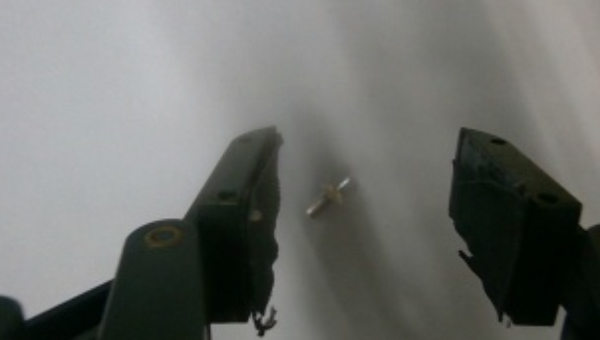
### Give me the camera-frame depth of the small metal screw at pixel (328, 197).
137 mm

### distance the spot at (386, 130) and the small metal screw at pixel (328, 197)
28 mm

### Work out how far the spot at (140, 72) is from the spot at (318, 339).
101 mm

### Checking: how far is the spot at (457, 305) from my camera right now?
138 mm

